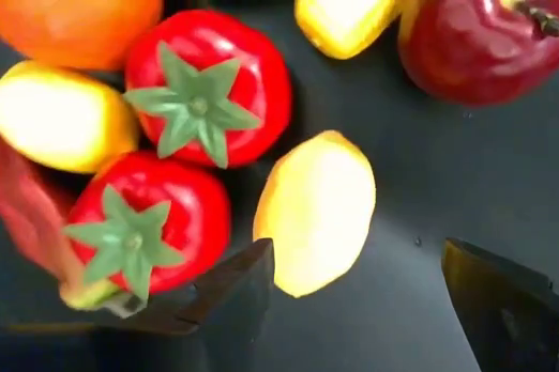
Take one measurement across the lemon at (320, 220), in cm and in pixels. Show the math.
Physical size ≈ 6.6 cm
Endpoints: (283, 155), (348, 269)
Size in pixels = √((348 − 283)² + (269 − 155)²) = 131 px
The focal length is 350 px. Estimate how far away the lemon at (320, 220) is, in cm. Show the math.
Depth = focal length × physical size ÷ size in pixels = 350 × 6.6 ÷ 131 = 17.6 cm
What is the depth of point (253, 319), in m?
0.086
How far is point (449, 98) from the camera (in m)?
0.161
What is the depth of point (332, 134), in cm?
17.8
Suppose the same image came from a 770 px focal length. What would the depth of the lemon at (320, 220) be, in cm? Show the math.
Depth = focal length × physical size ÷ size in pixels = 770 × 6.6 ÷ 131 = 38.8 cm
